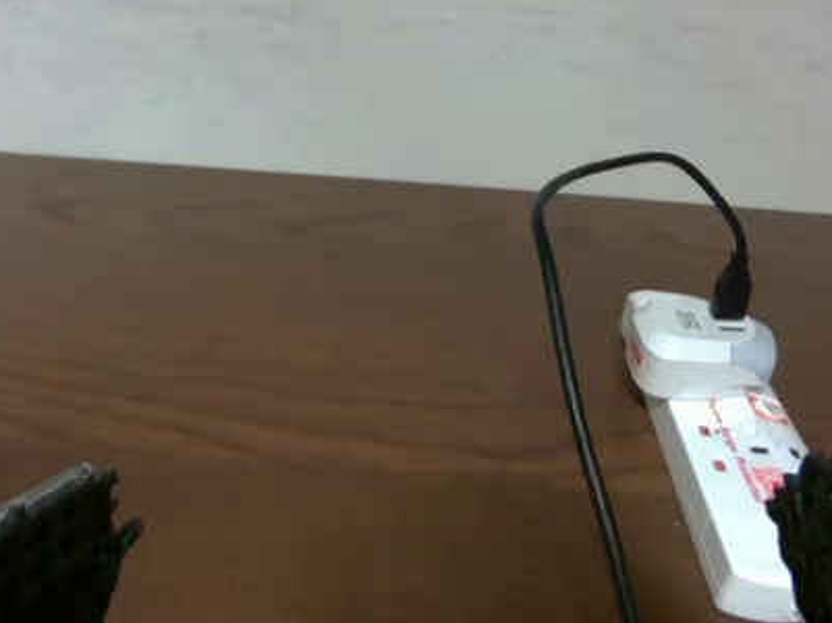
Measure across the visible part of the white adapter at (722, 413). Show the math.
Real size ~ 16.2 cm
Endpoints: (679, 296), (798, 617)
Size in pixels = sqrt((798 - 679)**2 + (617 - 296)**2) = 342 px
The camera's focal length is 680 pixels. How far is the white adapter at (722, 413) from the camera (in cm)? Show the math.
Depth = focal length * real size / size in pixels = 680 * 16.2 / 342 = 32.2 cm
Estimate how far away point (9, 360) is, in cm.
37.1
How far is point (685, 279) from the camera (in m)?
0.474
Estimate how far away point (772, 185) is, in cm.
58.7
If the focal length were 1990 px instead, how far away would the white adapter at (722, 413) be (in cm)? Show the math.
Depth = focal length * real size / size in pixels = 1990 * 16.2 / 342 = 94.3 cm
